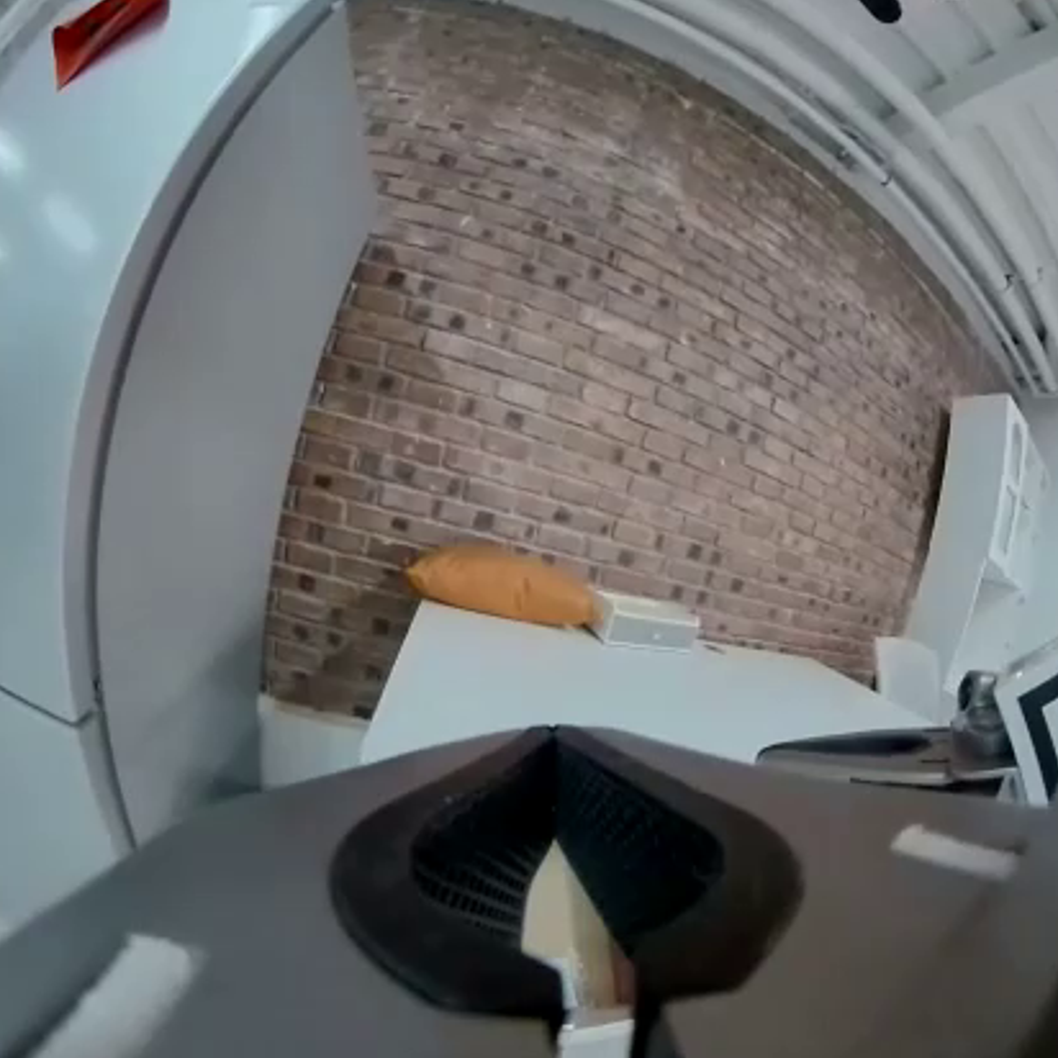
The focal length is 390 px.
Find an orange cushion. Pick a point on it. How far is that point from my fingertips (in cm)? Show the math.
Where the fingertips would meet: at (584, 719), depth ≈ 11.0 cm
Orange cushion: at (478, 576), depth ≈ 71.5 cm
Ahead = object depth − fingertip depth = 71.5 − 11.0 = 60.5 cm
Right of the fingertips ≈ -15.5 cm
Down from the fingertips ≈ 1.2 cm
Total distance = √(ahead² + right² + down²) = √(60.5² + (-15.5)² + 1.2²) = 62.5 cm
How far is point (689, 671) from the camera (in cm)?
76.7
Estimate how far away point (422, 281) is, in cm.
74.8
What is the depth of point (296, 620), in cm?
79.1
